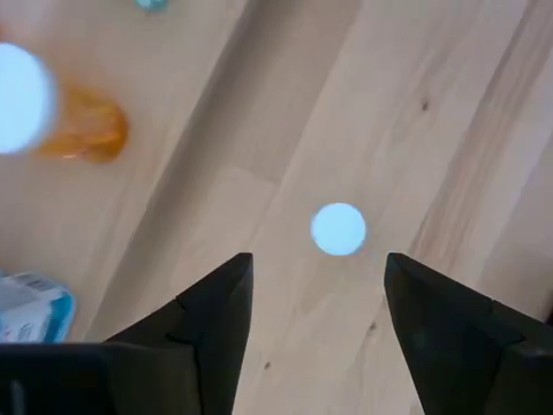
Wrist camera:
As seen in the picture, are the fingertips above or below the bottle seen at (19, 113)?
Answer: The fingertips appear below the bottle seen at (19, 113) in the picture.
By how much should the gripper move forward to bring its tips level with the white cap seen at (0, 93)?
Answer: The white cap seen at (0, 93): 5.9 centimetres.
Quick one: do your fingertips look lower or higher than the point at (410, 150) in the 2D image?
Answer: In the 2D image, the fingertips appear lower than the point at (410, 150).
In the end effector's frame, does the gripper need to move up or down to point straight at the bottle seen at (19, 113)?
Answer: You'd move up.
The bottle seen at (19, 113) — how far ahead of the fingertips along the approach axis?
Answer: 5.5 centimetres along the approach axis.
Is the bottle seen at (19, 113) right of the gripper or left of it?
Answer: Left, no doubt.
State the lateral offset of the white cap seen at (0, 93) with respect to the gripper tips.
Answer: Approximately 12.5 centimetres to the left.
